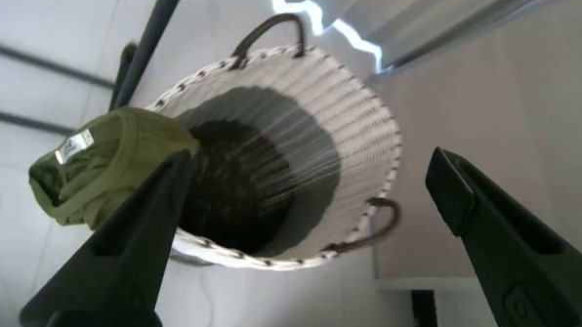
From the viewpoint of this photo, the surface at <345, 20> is 1261 millimetres away.
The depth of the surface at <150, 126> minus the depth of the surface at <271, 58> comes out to -176 millimetres.
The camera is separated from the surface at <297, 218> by 715 millimetres.
